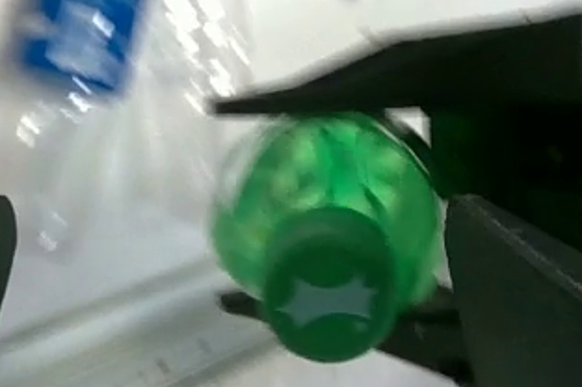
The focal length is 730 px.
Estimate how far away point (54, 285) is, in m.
0.44
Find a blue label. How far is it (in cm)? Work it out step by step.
Location: (79, 30)
Opposite edges: (39, 5), (132, 37)
Span in pixels = √((132 − 39)² + (37 − 5)²) = 98 px
Actual span ≈ 5.2 cm
Depth = focal length × actual span / span in pixels = 730 × 5.2 / 98 = 38.7 cm
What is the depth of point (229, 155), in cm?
50.2
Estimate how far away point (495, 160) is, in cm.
22.5
